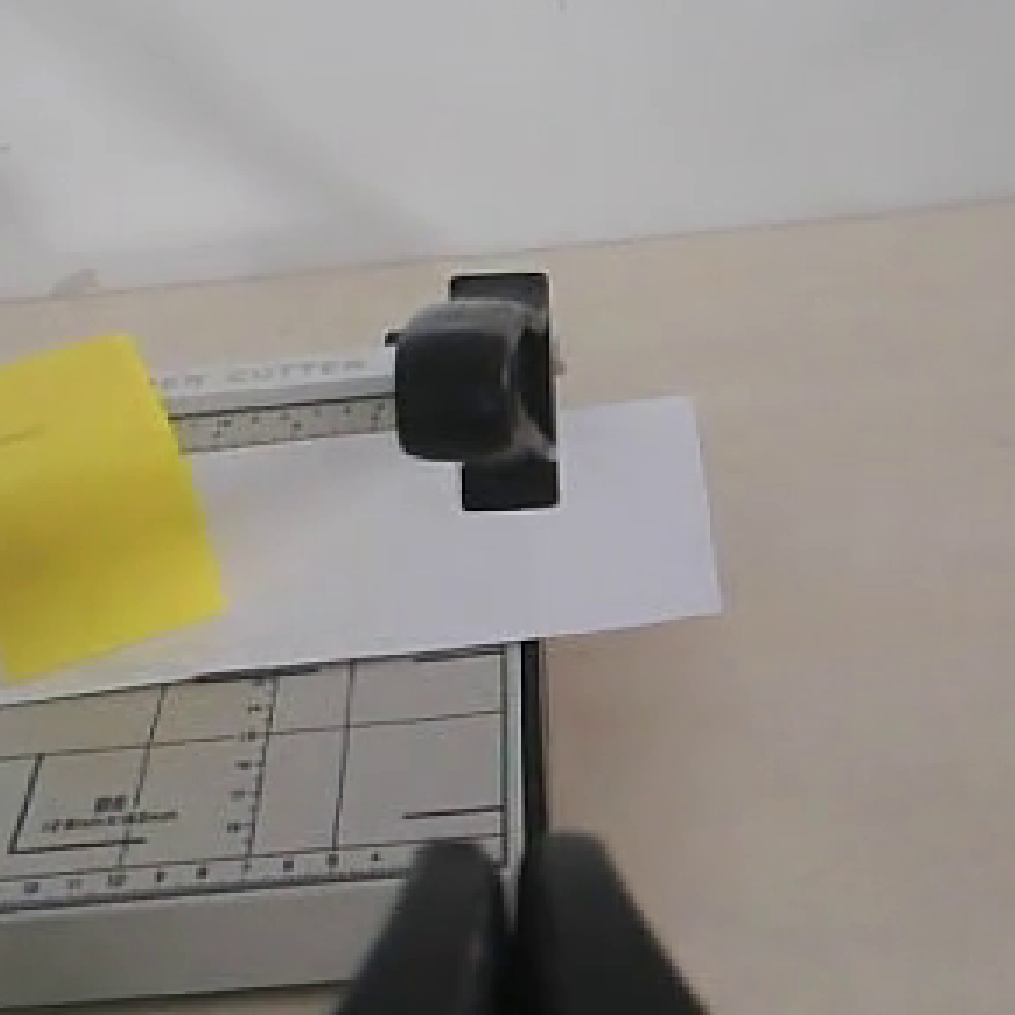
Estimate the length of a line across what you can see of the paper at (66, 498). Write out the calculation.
Real size ~ 8.2 cm
Edges: (19, 363), (117, 644)
Size in pixels = sqrt((117 - 19)**2 + (644 - 363)**2) = 298 px
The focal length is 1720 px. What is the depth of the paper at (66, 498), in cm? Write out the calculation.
Depth = focal length * real size / size in pixels = 1720 * 8.2 / 298 = 47.3 cm
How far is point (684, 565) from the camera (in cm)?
46.9
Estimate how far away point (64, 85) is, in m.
0.662
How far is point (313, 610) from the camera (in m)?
0.470
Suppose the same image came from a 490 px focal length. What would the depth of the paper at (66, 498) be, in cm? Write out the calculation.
Depth = focal length * real size / size in pixels = 490 * 8.2 / 298 = 13.5 cm
